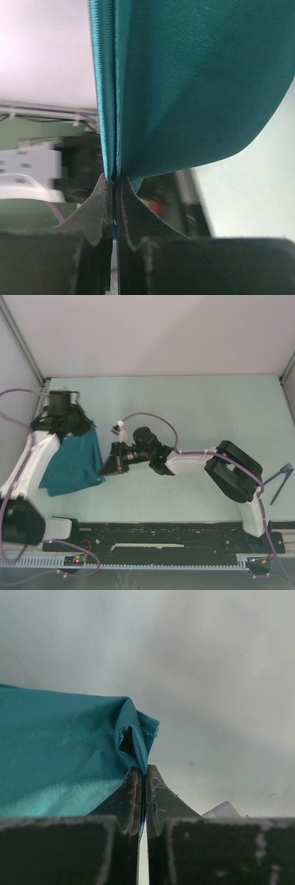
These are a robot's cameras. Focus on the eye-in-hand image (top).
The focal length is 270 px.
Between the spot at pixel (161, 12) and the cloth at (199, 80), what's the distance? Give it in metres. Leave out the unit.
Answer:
0.033
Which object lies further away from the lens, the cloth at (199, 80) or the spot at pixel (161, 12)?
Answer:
cloth at (199, 80)
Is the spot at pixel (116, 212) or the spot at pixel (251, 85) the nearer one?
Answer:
spot at pixel (116, 212)
